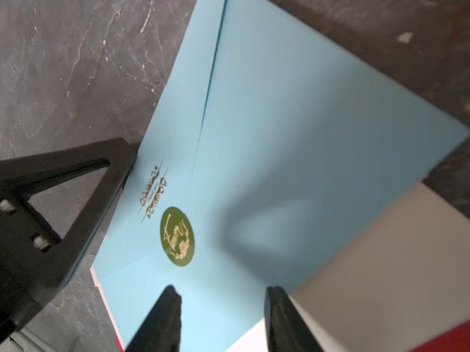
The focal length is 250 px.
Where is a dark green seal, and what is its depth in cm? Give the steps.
Location: (176, 229)
Edges: (171, 207), (182, 266)
Size in pixels = √((182 − 171)² + (266 − 207)²) = 60 px
Physical size ≈ 3.4 cm
Depth = focal length × physical size ÷ size in pixels = 250 × 3.4 ÷ 60 = 14.2 cm
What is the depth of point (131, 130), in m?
0.157
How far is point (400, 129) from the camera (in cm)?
8.1
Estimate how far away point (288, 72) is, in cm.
9.7
